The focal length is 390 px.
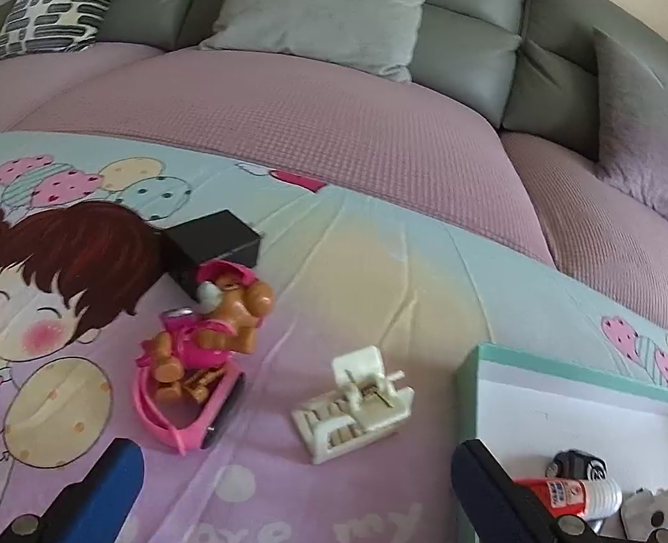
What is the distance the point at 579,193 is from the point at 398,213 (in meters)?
0.410

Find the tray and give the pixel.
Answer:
(466, 381)

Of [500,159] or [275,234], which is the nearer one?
[275,234]

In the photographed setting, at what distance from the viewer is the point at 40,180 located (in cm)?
27.2

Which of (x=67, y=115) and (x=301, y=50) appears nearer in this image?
(x=67, y=115)

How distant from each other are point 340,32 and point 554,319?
62.2 cm

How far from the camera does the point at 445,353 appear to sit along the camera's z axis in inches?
9.08

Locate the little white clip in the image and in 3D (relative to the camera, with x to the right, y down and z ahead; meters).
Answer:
(354, 406), at (0.009, 0.054, 0.151)

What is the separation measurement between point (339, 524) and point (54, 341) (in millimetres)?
180

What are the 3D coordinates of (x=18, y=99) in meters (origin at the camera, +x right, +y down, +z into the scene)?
(-0.540, -0.342, 0.483)

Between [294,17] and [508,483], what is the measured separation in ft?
2.539

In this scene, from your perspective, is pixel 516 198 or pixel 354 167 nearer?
pixel 354 167

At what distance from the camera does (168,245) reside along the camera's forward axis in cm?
21.7

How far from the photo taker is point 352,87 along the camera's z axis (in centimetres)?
57.6

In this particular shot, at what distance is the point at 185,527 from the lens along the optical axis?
132mm

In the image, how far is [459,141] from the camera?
1.719 feet

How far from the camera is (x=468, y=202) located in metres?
0.407

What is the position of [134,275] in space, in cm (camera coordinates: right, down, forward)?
(-12.3, -0.1, 22.1)

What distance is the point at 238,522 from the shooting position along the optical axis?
14.0 centimetres
